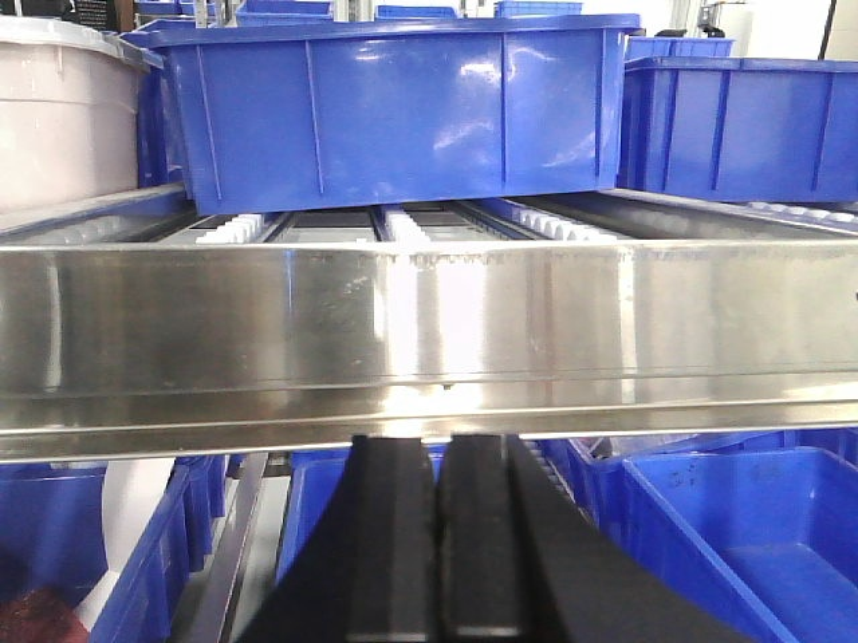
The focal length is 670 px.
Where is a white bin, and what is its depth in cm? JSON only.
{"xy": [70, 79], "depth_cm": 53.3}
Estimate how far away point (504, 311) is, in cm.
30.7
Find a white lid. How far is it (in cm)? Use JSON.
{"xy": [19, 30], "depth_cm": 49.6}
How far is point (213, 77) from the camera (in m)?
0.611
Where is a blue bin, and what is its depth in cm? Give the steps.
Pixel: (511, 101)
Opposite edges: (181, 123), (618, 101)
Size in the image = sqrt((618 - 181)^2 + (123 - 101)^2) = 438 px
Real size: about 41.7 cm
Depth = focal length * real size / size in the image = 670 * 41.7 / 438 = 63.8 cm
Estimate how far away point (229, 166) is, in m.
0.636
